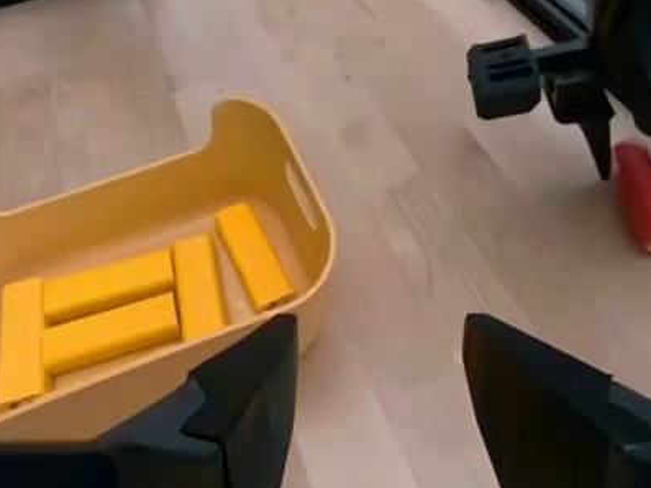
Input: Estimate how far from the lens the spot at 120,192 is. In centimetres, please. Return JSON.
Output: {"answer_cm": 31.0}
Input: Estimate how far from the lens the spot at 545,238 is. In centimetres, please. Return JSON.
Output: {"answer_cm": 31.4}
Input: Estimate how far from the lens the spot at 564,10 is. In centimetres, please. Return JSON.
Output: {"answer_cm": 41.4}
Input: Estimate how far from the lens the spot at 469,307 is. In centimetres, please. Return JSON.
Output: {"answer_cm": 29.3}
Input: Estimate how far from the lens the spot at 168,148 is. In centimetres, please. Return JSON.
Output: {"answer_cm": 38.7}
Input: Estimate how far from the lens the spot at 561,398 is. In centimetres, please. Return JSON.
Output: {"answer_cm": 6.9}
